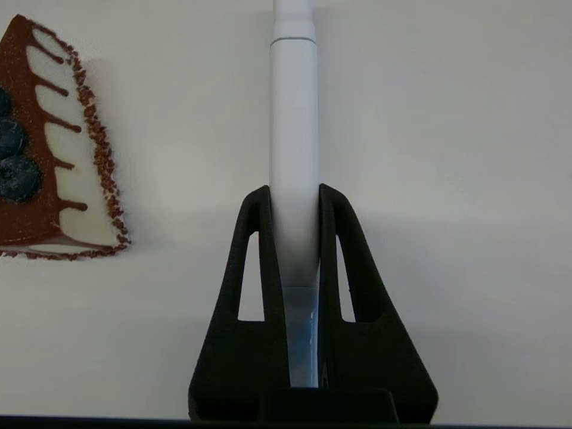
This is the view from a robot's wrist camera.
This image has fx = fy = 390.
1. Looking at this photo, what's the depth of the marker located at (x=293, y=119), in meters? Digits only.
0.140
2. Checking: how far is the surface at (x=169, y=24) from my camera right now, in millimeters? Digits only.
197
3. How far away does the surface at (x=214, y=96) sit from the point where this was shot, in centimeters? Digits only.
18.9
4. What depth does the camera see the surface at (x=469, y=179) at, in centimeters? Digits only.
16.7
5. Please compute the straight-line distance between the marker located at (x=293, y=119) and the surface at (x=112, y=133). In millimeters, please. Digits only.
103
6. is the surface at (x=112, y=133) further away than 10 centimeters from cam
yes
